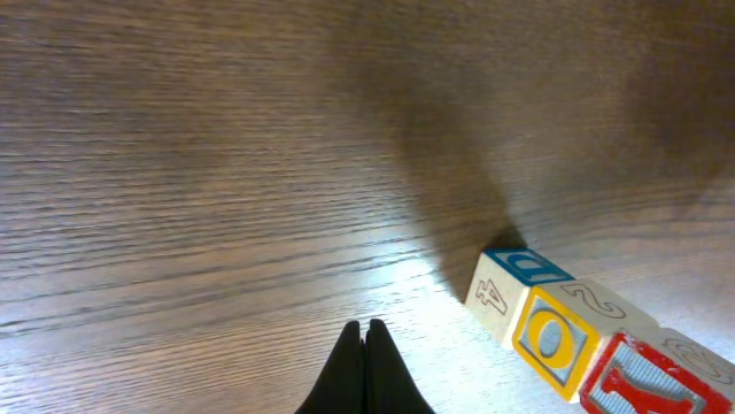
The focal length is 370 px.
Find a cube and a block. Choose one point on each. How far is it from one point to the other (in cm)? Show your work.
Cube: at (575, 312), depth ≈ 12.6 cm
Block: at (513, 269), depth ≈ 15.3 cm
Offset across the image ≈ 1.5 cm
Depth offset = 15.3 - 12.6 = 2.7 cm
Straight-line distance = sqrt(offset across the image^2 + depth offset^2) = sqrt(1.5^2 + 2.7^2) = 3.1 cm
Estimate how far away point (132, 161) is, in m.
0.103
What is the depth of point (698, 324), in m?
0.281
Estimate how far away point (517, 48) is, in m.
0.133
